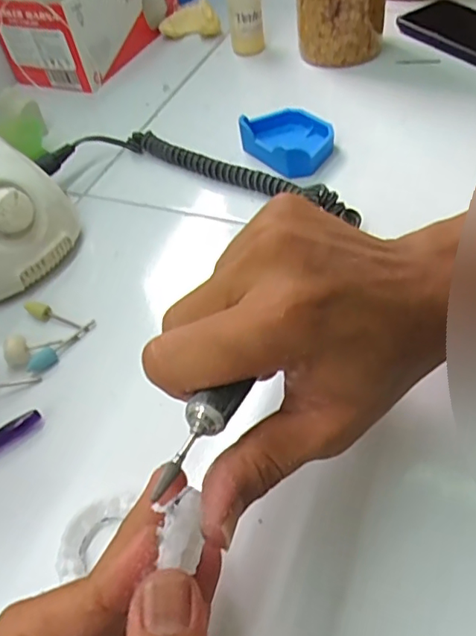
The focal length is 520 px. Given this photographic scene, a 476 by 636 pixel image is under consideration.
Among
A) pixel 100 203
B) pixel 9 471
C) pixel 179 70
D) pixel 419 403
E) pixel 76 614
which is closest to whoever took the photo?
pixel 76 614

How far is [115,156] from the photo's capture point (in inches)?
18.75

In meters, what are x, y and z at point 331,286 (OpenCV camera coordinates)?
(0.034, -0.011, 0.190)

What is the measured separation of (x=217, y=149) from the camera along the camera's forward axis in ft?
2.087

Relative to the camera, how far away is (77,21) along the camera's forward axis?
0.519 meters

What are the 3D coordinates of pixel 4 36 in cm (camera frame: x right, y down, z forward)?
(-23.9, -28.9, 55.2)

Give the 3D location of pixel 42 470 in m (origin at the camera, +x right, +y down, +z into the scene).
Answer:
(-0.109, 0.086, 0.302)

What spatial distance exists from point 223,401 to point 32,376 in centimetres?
18.5

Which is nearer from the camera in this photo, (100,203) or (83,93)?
(100,203)

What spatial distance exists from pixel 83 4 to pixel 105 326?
35.8cm

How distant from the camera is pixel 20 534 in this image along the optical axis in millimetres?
289

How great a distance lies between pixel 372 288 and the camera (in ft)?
0.657

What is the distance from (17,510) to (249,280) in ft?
0.645

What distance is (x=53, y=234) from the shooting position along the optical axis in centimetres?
37.5

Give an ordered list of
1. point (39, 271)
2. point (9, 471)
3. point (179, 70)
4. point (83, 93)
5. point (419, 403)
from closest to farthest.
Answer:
point (419, 403), point (9, 471), point (39, 271), point (83, 93), point (179, 70)

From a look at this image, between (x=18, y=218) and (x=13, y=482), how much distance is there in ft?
0.540

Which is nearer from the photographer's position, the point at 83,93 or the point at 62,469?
the point at 62,469

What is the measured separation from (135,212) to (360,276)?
268 millimetres

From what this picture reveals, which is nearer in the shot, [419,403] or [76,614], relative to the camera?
[76,614]

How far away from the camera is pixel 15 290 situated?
37.2 cm

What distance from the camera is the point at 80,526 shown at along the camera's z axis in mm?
259

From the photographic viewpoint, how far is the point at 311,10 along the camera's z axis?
50.6 centimetres

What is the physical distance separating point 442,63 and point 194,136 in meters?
0.287
